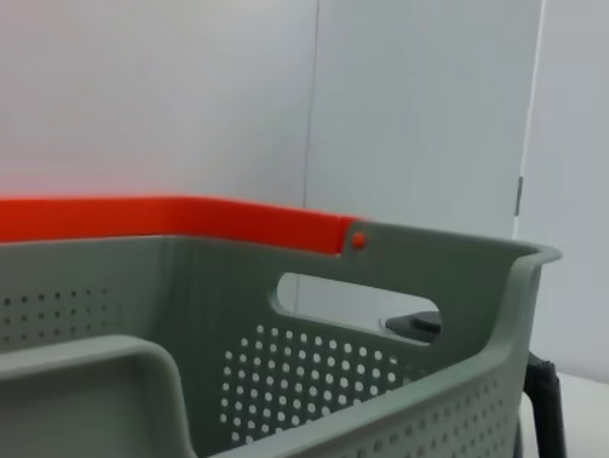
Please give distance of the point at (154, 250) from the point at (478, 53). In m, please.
~0.457 metres.

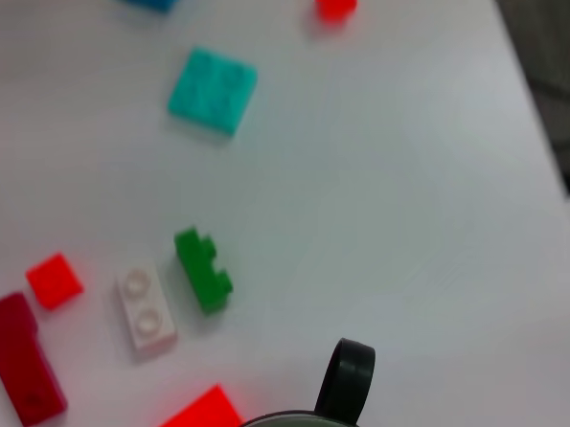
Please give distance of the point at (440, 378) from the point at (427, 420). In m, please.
~0.017 metres.

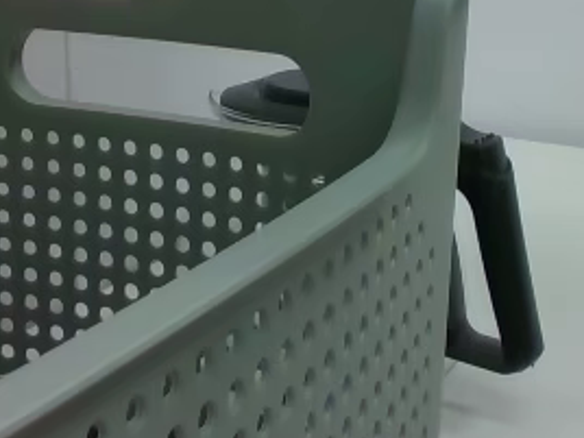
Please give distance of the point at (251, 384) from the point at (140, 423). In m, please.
~0.036 metres.

